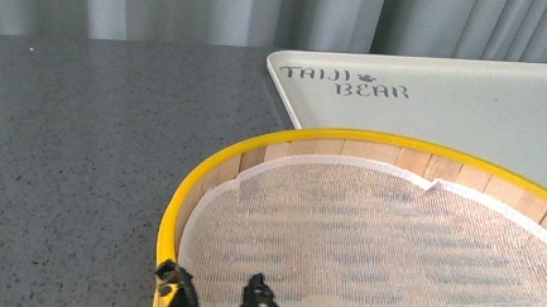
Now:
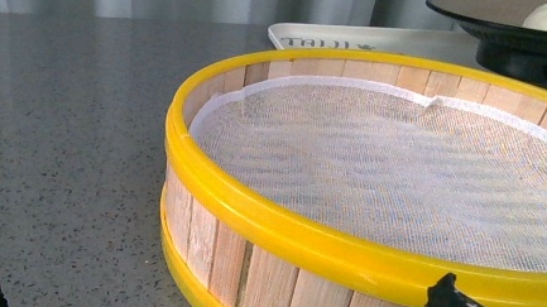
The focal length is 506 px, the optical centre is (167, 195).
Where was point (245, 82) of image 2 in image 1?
[241, 168]
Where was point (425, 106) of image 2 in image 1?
[424, 189]
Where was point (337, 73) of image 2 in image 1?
[336, 152]
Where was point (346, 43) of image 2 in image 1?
[347, 73]
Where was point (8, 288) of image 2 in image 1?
out of view
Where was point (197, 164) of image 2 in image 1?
out of view
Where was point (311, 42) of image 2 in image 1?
[310, 72]
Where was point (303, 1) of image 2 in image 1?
[304, 20]
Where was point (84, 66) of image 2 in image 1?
[76, 110]
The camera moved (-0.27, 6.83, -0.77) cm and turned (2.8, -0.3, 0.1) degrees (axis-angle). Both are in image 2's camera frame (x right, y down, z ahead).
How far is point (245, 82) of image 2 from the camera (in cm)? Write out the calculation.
Same point in image 1: (241, 168)
Lens distortion: small
Corrected for the turn = (241, 168) rotated by (-2.8, 0.3, -0.1) degrees = (244, 193)
Disparity in y = 193 − 82 = 111 px
Pixels from centre = 193 − 195 = -2 px
Depth = (focal length × move down − pixels from centre × move ahead) / disparity = (506 × 6.83 − (-2) × (-0.77)) / 111 = (3455.98 − 1.54) / 111 = 3454.44 / 111 = 31.1 cm
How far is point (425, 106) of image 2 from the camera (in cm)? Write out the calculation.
Same point in image 1: (424, 189)
Lens distortion: small
Corrected for the turn = (424, 189) rotated by (-2.8, 0.3, -0.1) degrees = (428, 213)
Disparity in y = 213 − 106 = 107 px
Pixels from centre = 213 − 195 = 18 px
Depth = (focal length × move down − pixels from centre × move ahead) / disparity = (506 × 6.83 − 18 × (-0.77)) / 107 = (3455.98 − (-13.86)) / 107 = 3469.84 / 107 = 32.4 cm
